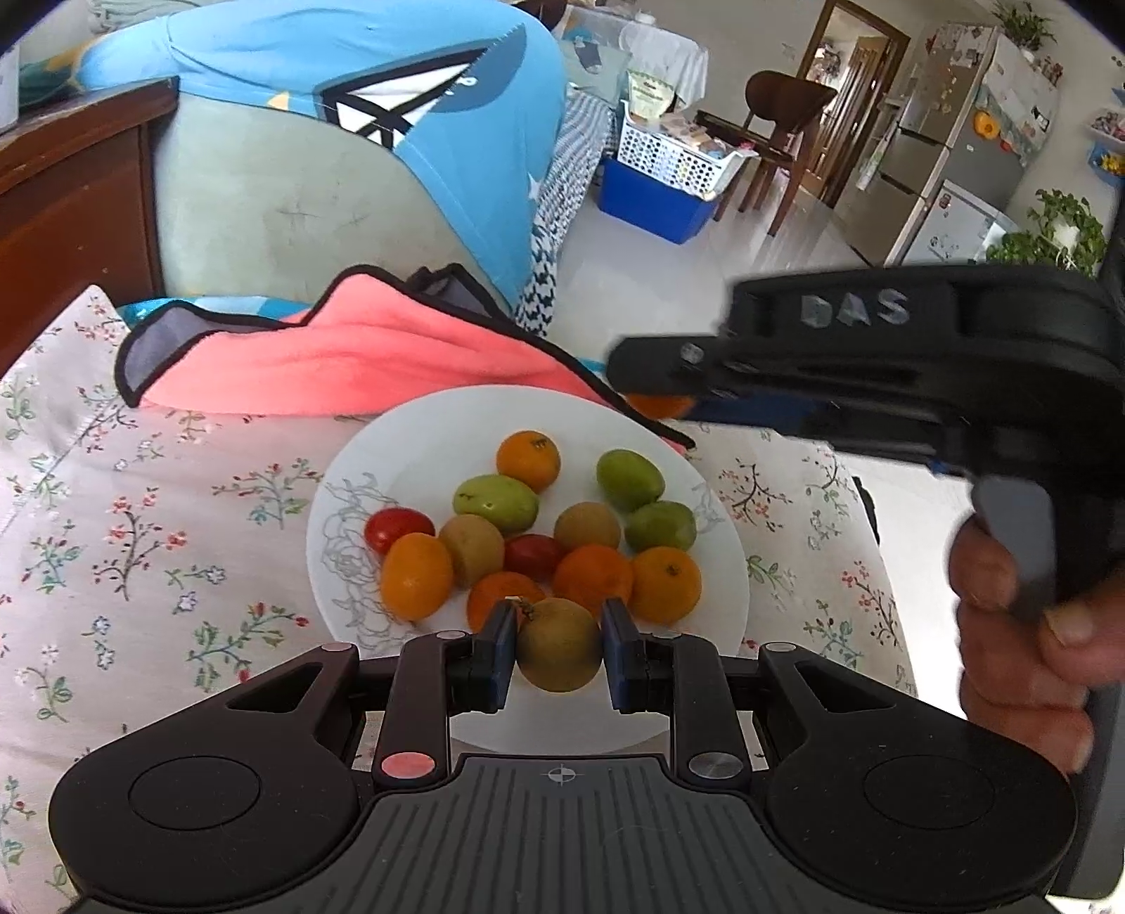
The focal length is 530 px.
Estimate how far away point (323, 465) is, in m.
0.25
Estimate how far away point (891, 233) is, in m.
2.26
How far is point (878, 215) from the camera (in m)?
2.39
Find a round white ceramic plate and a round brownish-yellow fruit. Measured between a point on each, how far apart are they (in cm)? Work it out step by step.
Round white ceramic plate: at (422, 436), depth ≈ 26.3 cm
Round brownish-yellow fruit: at (560, 645), depth ≈ 12.3 cm
Offset in the image plane ≈ 9.6 cm
Depth offset = 26.3 − 12.3 = 14.0 cm
Straight-line distance = √(offset in the image plane² + depth offset²) = √(9.6² + 14.0²) = 17.0 cm
